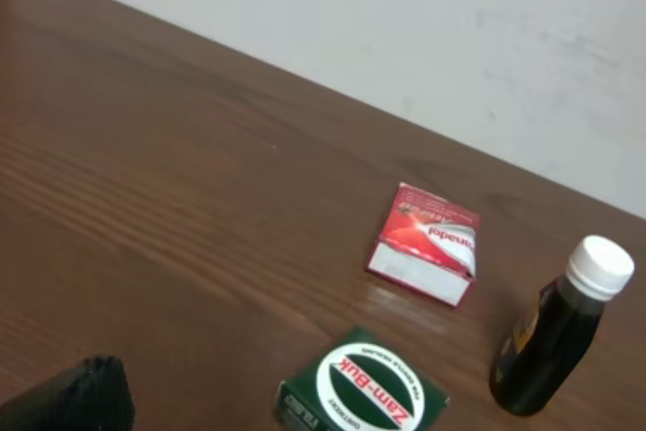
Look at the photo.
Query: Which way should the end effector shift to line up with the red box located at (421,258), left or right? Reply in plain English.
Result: That's right.
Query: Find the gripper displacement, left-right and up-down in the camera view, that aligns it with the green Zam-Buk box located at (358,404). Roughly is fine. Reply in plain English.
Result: Translate 10 millimeters to the left and 133 millimeters down.
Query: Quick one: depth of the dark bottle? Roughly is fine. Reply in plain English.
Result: Maybe 299 millimeters.
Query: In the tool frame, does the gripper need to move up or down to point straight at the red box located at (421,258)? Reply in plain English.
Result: In the gripper frame, pointing straight at the red box located at (421,258) requires the gripper to move down.
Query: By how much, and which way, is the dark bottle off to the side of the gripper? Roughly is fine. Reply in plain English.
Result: 88 millimeters to the right, roughly.
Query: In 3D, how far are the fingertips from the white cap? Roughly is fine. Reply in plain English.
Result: It's 213 millimeters.
